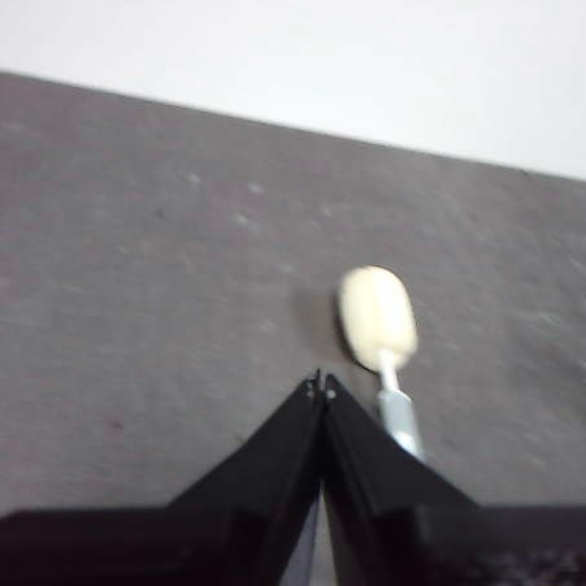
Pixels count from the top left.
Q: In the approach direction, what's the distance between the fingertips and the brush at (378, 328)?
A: 27.7cm forward.
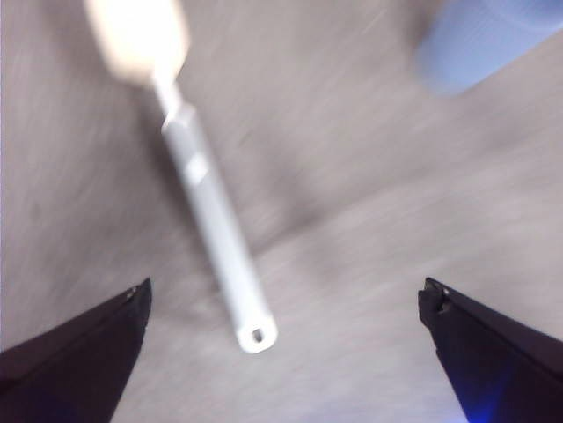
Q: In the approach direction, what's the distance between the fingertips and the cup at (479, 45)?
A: 19.2cm forward.
